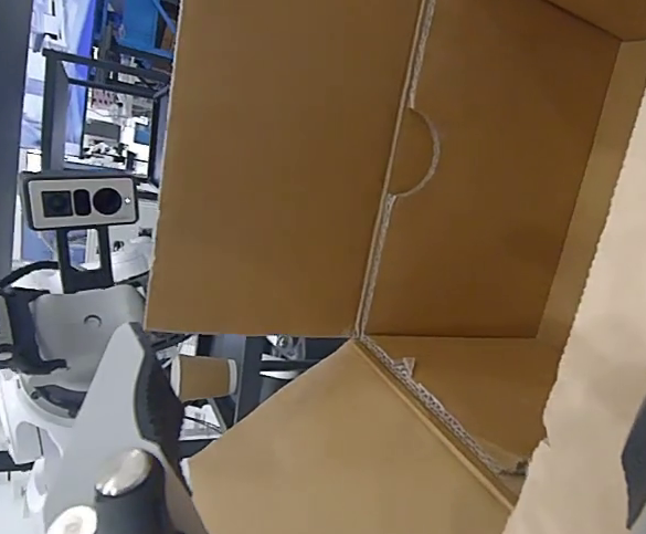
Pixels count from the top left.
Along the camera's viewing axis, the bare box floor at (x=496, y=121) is 33.5 cm out.
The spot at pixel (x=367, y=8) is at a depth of 30.0 cm.
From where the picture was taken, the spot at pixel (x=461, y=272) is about 35.7 cm away.
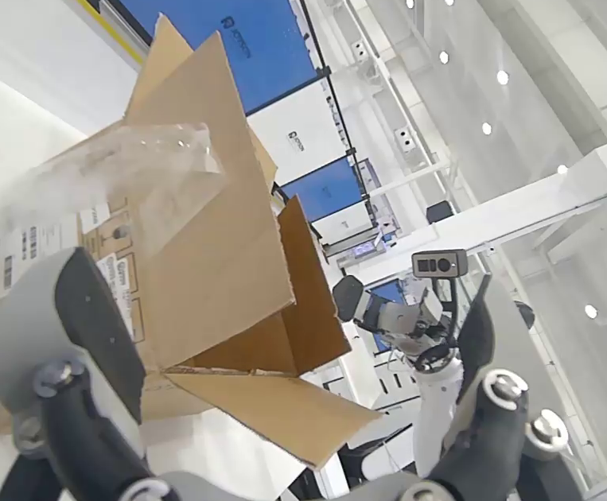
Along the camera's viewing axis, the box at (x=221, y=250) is 24.7 cm out.
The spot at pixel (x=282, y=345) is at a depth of 54.4 cm.
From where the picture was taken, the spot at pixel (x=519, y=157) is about 783.0 cm away.
